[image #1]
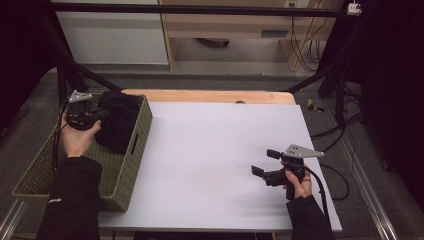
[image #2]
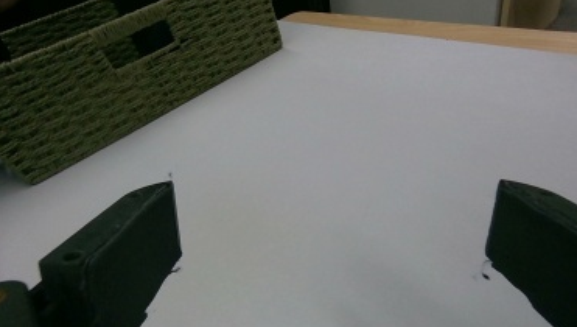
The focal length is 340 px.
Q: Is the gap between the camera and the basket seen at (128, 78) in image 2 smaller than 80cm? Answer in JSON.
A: {"answer": true}
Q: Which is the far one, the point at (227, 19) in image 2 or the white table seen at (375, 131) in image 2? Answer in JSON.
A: {"answer": "point at (227, 19) in image 2"}
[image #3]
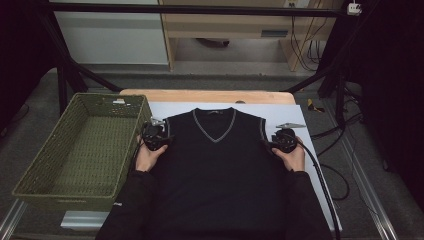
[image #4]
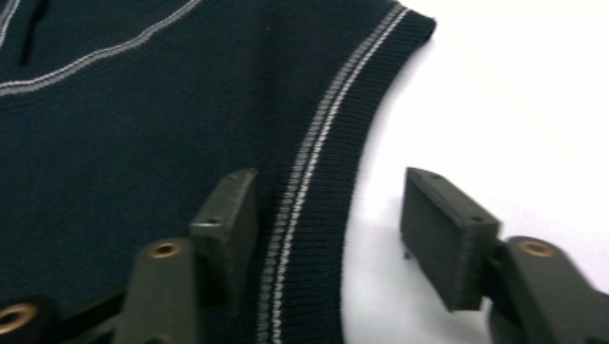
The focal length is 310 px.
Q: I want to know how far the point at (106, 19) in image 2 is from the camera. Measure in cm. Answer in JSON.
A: {"answer_cm": 57.0}
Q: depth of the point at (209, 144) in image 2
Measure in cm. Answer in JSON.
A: {"answer_cm": 35.9}
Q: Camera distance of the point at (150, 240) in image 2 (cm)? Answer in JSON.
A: {"answer_cm": 7.6}
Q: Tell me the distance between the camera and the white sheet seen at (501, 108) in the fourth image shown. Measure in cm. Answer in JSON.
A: {"answer_cm": 12.5}
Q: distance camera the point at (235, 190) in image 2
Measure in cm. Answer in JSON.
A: {"answer_cm": 28.9}
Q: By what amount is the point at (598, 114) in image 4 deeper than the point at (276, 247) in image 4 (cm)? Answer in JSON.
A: {"answer_cm": 3.1}
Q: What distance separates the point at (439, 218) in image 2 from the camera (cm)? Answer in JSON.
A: {"answer_cm": 21.3}
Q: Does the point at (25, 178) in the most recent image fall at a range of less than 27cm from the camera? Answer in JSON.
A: {"answer": true}
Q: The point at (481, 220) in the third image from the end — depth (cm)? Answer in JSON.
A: {"answer_cm": 20.3}
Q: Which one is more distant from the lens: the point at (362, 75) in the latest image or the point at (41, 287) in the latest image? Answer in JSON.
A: {"answer": "point at (362, 75) in the latest image"}
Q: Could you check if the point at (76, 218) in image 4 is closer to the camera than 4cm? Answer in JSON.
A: {"answer": false}
